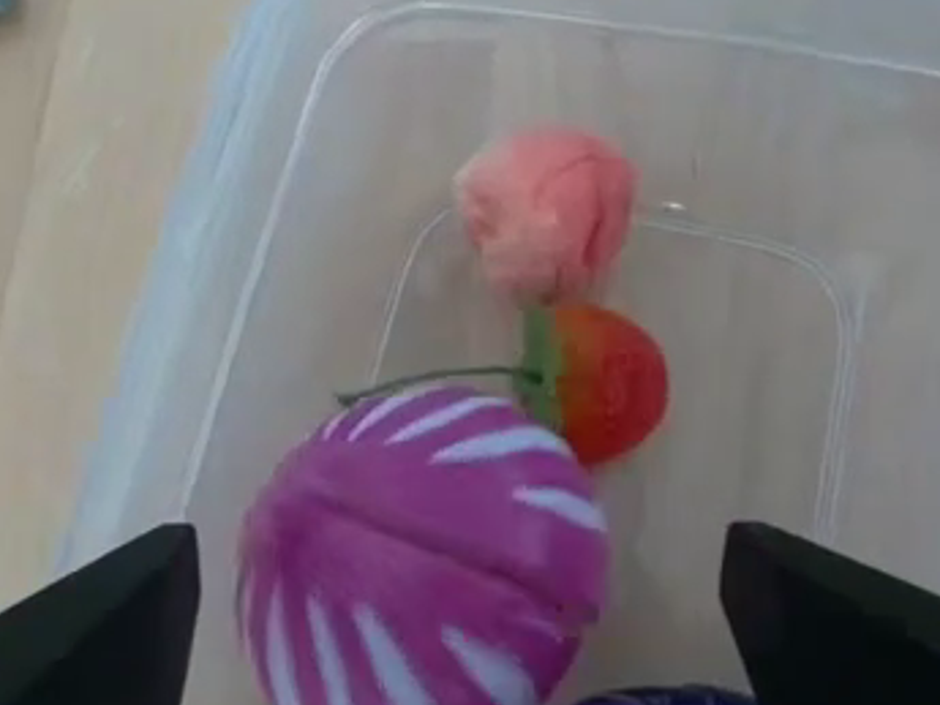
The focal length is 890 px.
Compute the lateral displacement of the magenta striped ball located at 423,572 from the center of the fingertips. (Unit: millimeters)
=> left by 6 millimeters
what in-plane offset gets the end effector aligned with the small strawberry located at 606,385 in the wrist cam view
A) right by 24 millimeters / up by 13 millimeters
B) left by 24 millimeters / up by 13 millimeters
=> A)
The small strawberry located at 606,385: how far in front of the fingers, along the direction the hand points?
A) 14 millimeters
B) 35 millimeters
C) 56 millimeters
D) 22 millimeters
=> B)
